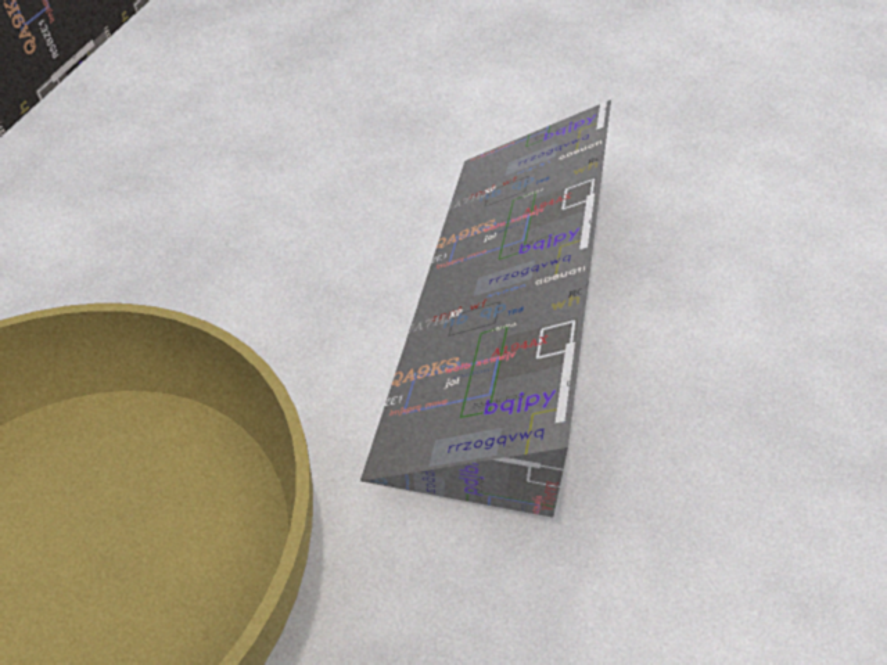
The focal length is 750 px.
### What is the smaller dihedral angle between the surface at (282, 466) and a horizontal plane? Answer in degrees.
Roughly 68°.

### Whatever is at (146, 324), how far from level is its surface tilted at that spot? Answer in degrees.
Roughly 87°.

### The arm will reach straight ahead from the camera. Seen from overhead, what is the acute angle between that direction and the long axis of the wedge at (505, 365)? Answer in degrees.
Roughly 13°.

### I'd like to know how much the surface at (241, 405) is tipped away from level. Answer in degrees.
Roughly 70°.

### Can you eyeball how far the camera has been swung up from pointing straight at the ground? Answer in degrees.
Roughly 41°.

